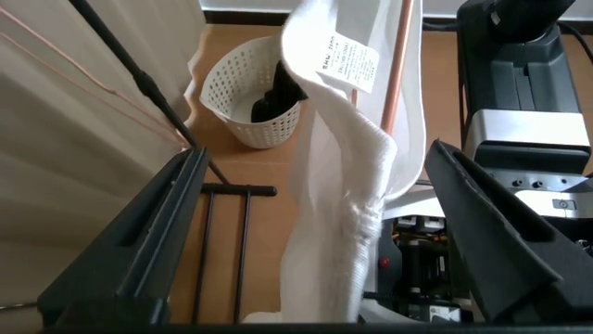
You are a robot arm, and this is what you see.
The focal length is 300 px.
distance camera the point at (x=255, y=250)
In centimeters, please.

Approx. 127 cm.

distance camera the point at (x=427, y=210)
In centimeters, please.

Approx. 107 cm.

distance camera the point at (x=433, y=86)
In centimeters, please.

Approx. 149 cm.

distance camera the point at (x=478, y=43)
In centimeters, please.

Approx. 48 cm.

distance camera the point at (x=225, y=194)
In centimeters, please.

Approx. 136 cm.

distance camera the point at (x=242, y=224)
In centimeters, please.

Approx. 131 cm.

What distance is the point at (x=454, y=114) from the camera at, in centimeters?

Approx. 143 cm.

